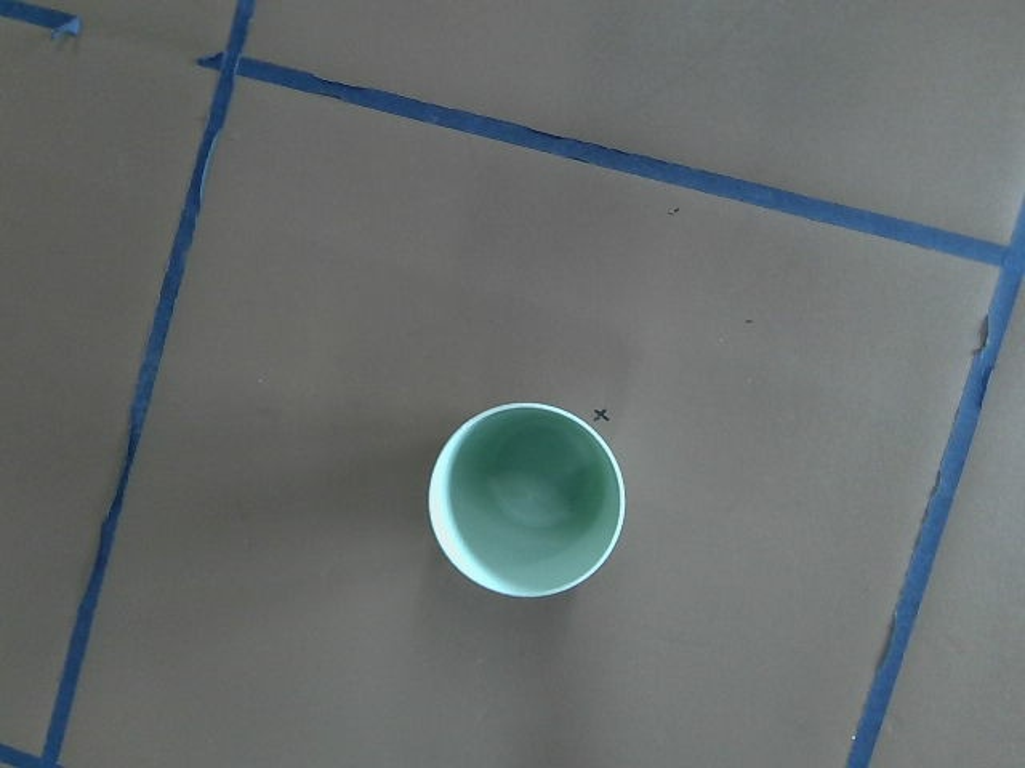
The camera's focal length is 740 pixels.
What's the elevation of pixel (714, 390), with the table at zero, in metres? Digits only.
0.000
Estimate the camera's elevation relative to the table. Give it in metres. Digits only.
0.370
